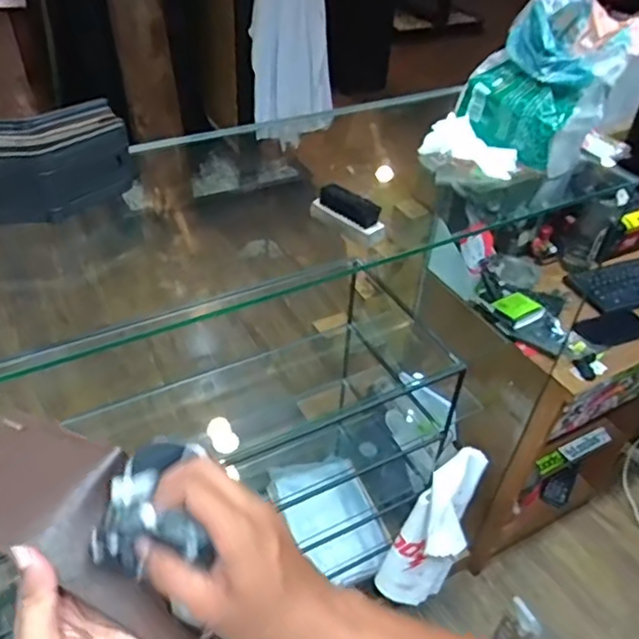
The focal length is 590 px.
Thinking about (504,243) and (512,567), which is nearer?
(504,243)

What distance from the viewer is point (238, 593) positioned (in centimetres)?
35.2

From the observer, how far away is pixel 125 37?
2315mm

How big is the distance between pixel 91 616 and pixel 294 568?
0.13m

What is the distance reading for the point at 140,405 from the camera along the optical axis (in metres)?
1.91

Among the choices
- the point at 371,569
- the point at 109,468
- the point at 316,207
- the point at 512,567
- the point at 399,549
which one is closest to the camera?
the point at 109,468

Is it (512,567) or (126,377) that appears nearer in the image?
(512,567)

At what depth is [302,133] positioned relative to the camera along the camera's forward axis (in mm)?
2762

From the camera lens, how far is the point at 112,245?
7.761ft

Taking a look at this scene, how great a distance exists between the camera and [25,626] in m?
0.32

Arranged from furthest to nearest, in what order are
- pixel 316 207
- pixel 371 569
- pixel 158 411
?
1. pixel 158 411
2. pixel 371 569
3. pixel 316 207

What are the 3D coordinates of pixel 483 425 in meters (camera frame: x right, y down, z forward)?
(0.394, 0.255, 1.429)

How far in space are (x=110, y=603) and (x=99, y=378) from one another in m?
1.81

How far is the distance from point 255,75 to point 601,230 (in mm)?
1761

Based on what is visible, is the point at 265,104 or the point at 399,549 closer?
the point at 399,549

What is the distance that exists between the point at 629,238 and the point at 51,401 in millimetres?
1792

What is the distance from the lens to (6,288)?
7.102 ft

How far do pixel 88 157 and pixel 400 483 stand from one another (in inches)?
43.04

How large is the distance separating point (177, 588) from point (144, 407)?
1.63 m

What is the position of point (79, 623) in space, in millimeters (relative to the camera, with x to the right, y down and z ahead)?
(-145, 183, 351)

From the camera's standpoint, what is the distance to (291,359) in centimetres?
215.3

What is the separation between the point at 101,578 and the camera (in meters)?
0.36

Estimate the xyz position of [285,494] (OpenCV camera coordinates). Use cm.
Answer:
(-8.9, 45.6, 153.3)
